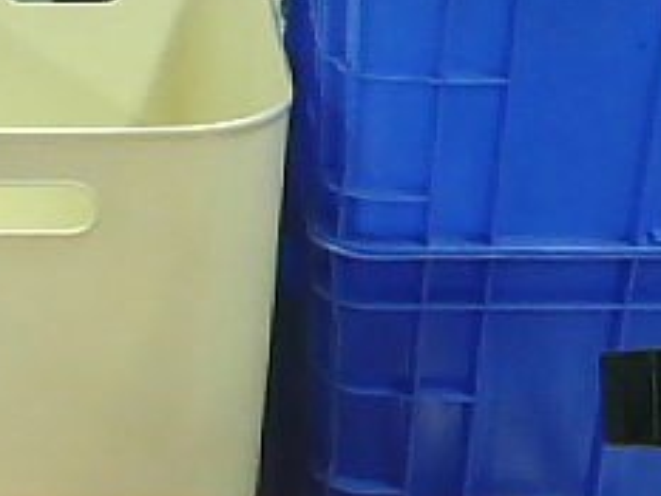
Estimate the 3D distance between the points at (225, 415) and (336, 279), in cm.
8.2
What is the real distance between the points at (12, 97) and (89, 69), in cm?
5.6
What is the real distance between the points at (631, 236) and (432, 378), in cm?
11.2
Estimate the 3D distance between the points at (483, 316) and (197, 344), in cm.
13.3
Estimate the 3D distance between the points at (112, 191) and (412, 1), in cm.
14.9
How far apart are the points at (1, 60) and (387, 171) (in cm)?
38.7
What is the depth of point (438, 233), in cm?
62.5
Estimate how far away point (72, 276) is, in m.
0.610
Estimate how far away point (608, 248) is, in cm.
62.8
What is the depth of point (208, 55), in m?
0.919
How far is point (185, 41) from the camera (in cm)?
92.1
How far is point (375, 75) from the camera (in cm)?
59.8
